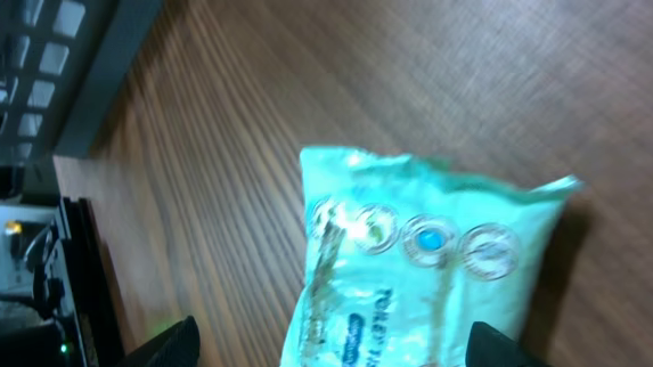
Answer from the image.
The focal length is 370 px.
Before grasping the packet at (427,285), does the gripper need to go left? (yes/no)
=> No
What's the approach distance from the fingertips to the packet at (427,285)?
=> About 1.1 centimetres.
